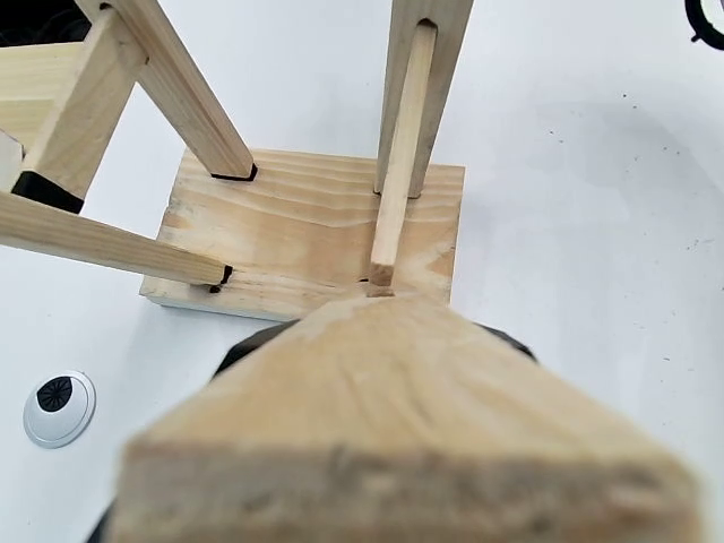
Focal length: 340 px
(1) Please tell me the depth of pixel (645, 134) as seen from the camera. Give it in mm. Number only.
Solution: 303
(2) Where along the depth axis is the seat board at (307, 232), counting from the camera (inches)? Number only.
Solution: 9.7
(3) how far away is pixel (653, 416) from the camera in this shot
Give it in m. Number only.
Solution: 0.238
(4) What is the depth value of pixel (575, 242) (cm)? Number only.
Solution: 27.6
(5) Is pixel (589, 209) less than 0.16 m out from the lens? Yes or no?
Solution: No
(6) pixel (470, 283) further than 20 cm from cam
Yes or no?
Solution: Yes
